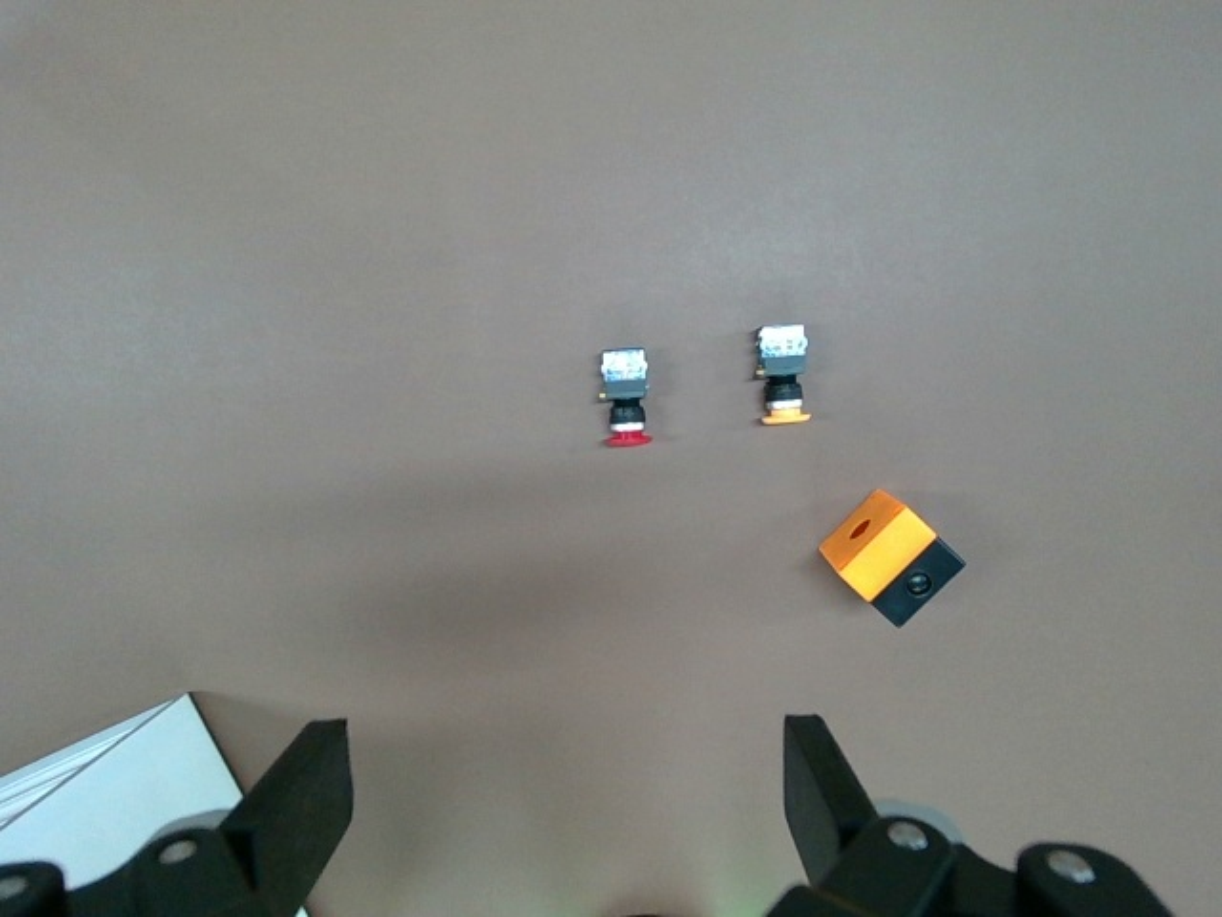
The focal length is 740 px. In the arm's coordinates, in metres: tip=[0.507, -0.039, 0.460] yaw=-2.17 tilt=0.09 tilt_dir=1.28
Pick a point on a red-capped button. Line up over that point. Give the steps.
Red-capped button: at (623, 398)
Going straight down, the gripper lands at: (642, 454)
Offset right in the image ≈ -0.014 m
Offset up in the image ≈ 0.049 m
Image right, in the arm's axes = (cos(yaw), sin(yaw)) = (cos(-2.17), sin(-2.17)) = (-0.564, -0.826)
Image up, in the arm's axes = (-sin(yaw), cos(yaw)) = (0.826, -0.564)
Move = offset right * image right + offset up * image up = -0.014 * (-0.564, -0.826) + 0.049 * (0.826, -0.564) = (0.048, -0.016) m
Goal = tip + move = (0.507, -0.039) + (0.048, -0.016) = (0.555, -0.055) m
Length of the move = sqrt(0.048^2 + (-0.016)^2) = 0.051 m
Lined up before the move (within 0.02 m)? 0.051 >= 0.02, so no
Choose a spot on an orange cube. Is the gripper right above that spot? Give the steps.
Orange cube: at (888, 554)
Going straight down, the gripper lands at: (642, 454)
Offset right in the image ≈ 0.185 m
Offset up in the image ≈ -0.066 m
Image right, in the arm's axes = (cos(yaw), sin(yaw)) = (cos(-2.17), sin(-2.17)) = (-0.564, -0.826)
Image up, in the arm's axes = (-sin(yaw), cos(yaw)) = (0.826, -0.564)
Move = offset right * image right + offset up * image up = 0.185 * (-0.564, -0.826) + (-0.066) * (0.826, -0.564) = (-0.159, -0.116) m
Goal = tip + move = (0.507, -0.039) + (-0.159, -0.116) = (0.348, -0.155) m
Length of the move = sqrt((-0.159)^2 + (-0.116)^2) = 0.197 m
Lined up (within 0.02 m)? 0.197 >= 0.02, so no
